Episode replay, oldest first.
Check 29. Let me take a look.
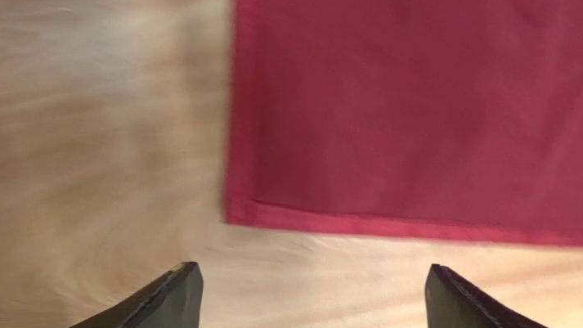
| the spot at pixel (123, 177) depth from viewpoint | 0.194m |
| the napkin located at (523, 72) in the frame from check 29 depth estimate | 0.203m |
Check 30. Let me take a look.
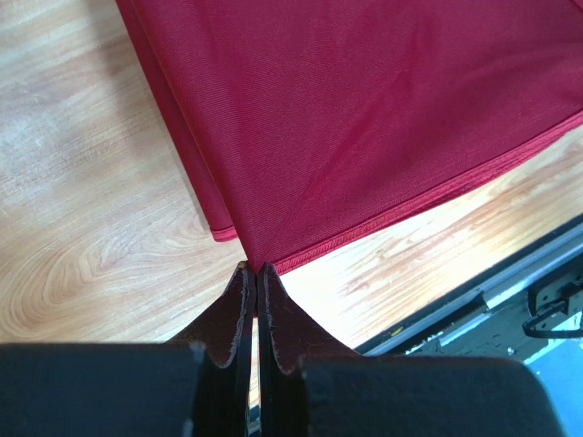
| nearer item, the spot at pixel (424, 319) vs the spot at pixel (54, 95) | the spot at pixel (54, 95) |
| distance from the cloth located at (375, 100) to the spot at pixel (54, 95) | 0.149m |
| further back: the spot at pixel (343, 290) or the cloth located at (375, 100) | the spot at pixel (343, 290) |
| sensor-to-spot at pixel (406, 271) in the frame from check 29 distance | 0.220m |
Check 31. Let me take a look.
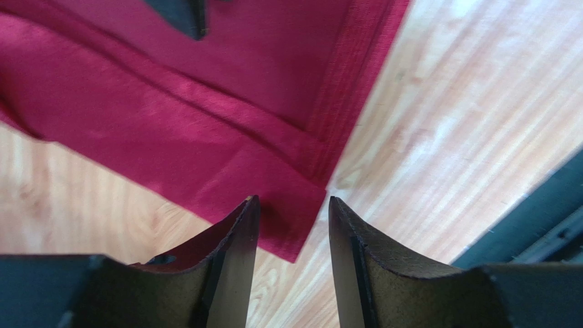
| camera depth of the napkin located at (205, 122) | 0.160m |
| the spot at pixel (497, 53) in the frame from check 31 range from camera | 0.116m |
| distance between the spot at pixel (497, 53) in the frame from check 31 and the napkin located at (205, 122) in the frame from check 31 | 0.137m |
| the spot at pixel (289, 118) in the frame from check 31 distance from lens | 0.148m |
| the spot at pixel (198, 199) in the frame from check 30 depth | 0.212m |
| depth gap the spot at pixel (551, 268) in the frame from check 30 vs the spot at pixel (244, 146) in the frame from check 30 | 0.234m |
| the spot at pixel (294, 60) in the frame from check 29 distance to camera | 0.191m |
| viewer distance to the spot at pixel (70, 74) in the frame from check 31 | 0.167m |
